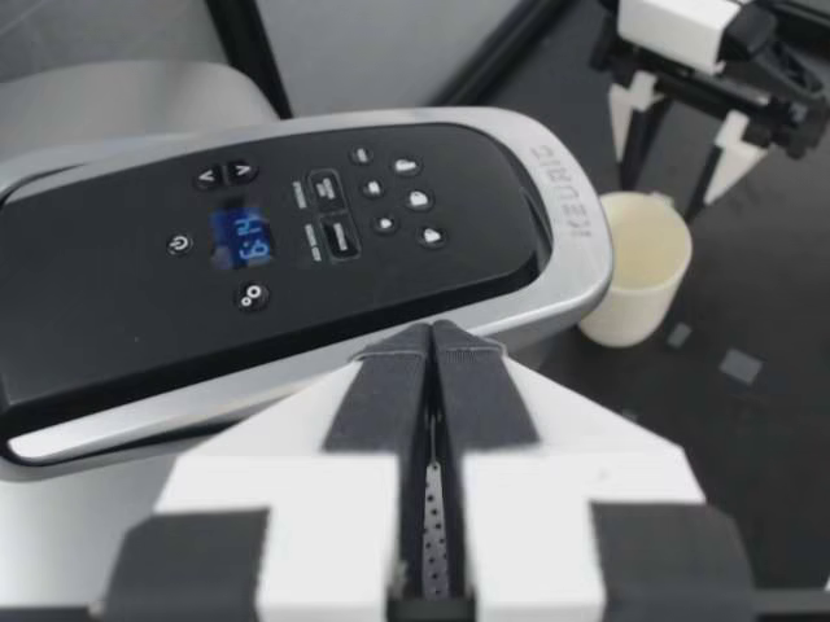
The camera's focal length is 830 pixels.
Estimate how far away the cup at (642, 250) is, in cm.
56.6
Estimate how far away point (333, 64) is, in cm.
55.3
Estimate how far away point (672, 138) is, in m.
0.665
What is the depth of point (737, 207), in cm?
62.5
